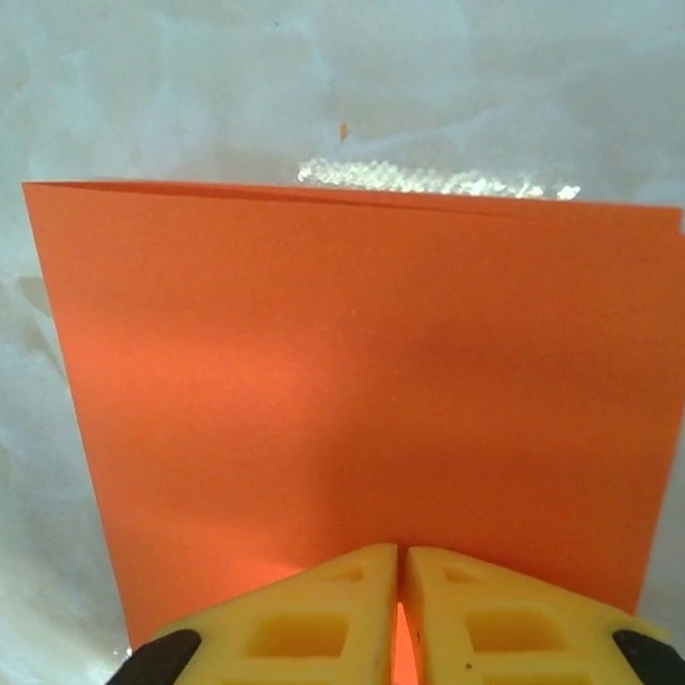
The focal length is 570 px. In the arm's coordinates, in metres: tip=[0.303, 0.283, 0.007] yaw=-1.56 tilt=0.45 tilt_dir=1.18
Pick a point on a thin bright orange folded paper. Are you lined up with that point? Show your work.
Thin bright orange folded paper: at (378, 407)
Spot straight below the gripper: (410, 570)
Gap right in the image ≈ -0.003 m
Gap up in the image ≈ 0.029 m
Image right, in the arm's axes = (cos(yaw), sin(yaw)) = (cos(-1.56), sin(-1.56)) = (0.011, -1.000)
Image up, in the arm's axes = (-sin(yaw), cos(yaw)) = (1.000, 0.011)
Move = gap right · image right + gap up · image up = -0.003 · (0.011, -1.000) + 0.029 · (1.000, 0.011) = (0.029, 0.003) m
New position = tip + move = (0.303, 0.283) + (0.029, 0.003) = (0.332, 0.286) m
Distance to move = √(0.029² + 0.003²) = 0.029 m
Lined up (within 0.02 m)? 0.029 ≥ 0.02, so no
